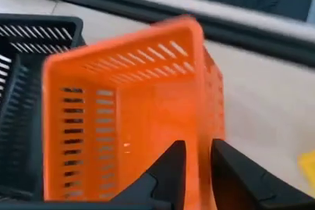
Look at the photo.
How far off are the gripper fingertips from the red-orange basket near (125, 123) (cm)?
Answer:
Roughly 10.2 cm.
